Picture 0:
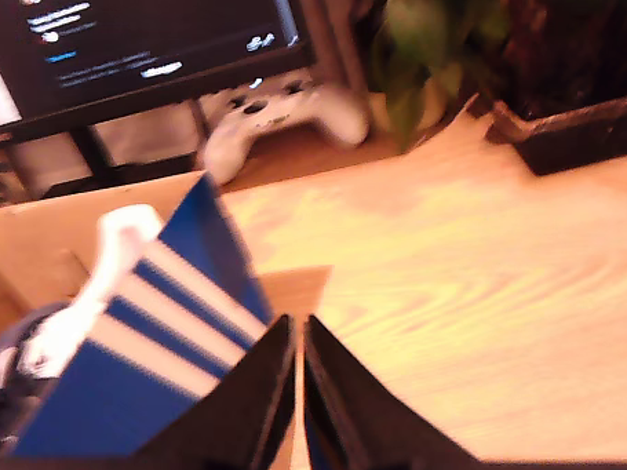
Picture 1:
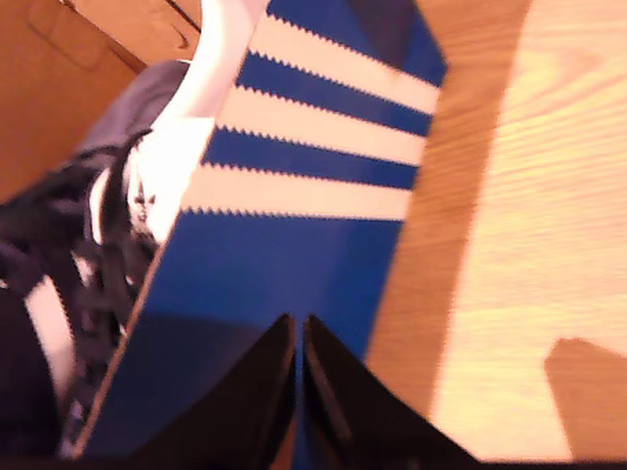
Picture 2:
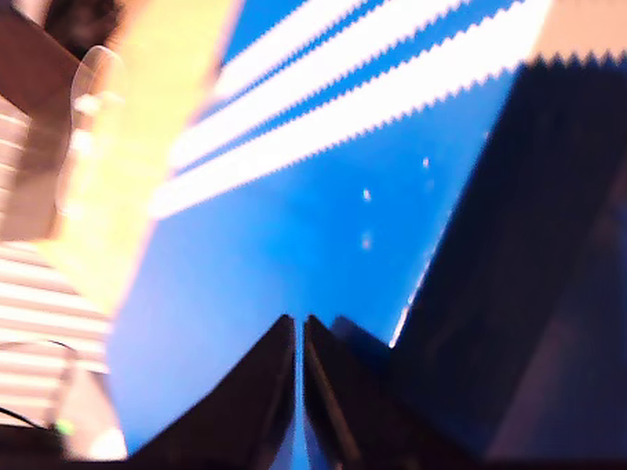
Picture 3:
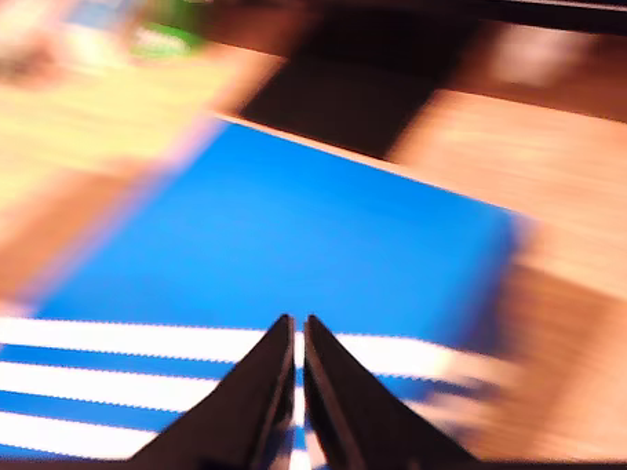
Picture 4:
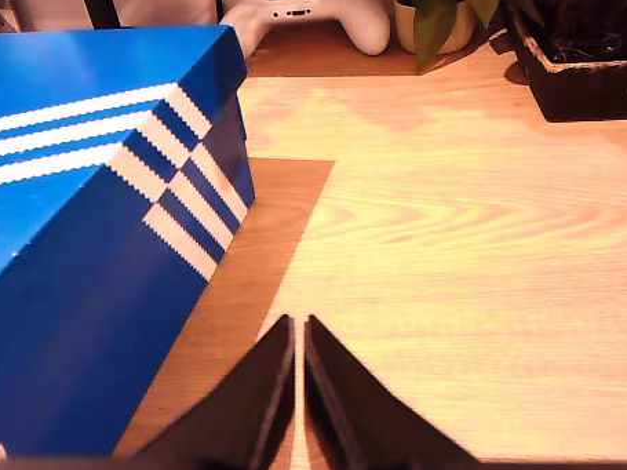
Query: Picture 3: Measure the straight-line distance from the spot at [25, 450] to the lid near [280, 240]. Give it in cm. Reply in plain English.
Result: Taking depth into account, the spot at [25, 450] and the lid near [280, 240] are 13.7 cm apart.
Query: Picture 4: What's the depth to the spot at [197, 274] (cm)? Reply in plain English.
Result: From the lens, the spot at [197, 274] is about 32.6 cm away.
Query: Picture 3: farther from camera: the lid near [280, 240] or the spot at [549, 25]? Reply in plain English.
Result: When the lid near [280, 240] and the spot at [549, 25] are compared by camera distance, the farther is the spot at [549, 25].
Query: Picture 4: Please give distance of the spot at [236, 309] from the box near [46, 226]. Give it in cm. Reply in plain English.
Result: The actual distance between the spot at [236, 309] and the box near [46, 226] is close to 14.1 cm.
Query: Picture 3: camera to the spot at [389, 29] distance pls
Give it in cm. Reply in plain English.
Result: The spot at [389, 29] has a depth from the camera of 55.9 cm.
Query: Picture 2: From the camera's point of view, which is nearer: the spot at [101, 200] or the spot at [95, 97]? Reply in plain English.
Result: Comparing how far the spot at [101, 200] and the spot at [95, 97] are from the camera, the nearer is the spot at [101, 200].
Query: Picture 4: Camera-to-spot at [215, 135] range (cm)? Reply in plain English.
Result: The camera is separated from the spot at [215, 135] by 32.4 cm.
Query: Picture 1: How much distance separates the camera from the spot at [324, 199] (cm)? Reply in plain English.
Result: The distance from the camera to the spot at [324, 199] is 20.2 cm.
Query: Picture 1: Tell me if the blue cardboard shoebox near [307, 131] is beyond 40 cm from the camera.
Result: No
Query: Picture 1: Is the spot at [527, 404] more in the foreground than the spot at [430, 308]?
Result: Yes
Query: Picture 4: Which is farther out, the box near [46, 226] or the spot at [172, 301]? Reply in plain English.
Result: Given the box near [46, 226] and the spot at [172, 301], the farther one from the lens is the spot at [172, 301].
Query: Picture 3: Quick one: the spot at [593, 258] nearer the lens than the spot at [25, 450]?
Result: No
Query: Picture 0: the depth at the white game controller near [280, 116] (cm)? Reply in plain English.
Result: From the look of it, the white game controller near [280, 116] is 58.1 cm from the camera.
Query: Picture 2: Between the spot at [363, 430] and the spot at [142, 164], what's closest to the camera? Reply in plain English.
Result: Between the spot at [363, 430] and the spot at [142, 164], the one more in the foreground is the spot at [363, 430].
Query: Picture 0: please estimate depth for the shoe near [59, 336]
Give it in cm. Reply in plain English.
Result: From the look of it, the shoe near [59, 336] is 26.0 cm from the camera.
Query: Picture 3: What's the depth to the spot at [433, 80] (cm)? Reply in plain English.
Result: The camera is separated from the spot at [433, 80] by 50.1 cm.
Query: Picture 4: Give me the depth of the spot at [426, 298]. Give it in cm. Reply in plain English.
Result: The picture puts the spot at [426, 298] at a depth of 31.7 cm.
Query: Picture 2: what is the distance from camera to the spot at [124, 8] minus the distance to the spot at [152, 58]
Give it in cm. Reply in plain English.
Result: The depth of the spot at [124, 8] minus the depth of the spot at [152, 58] comes out to 13.3 cm.
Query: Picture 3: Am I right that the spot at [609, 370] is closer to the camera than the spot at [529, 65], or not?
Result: Yes
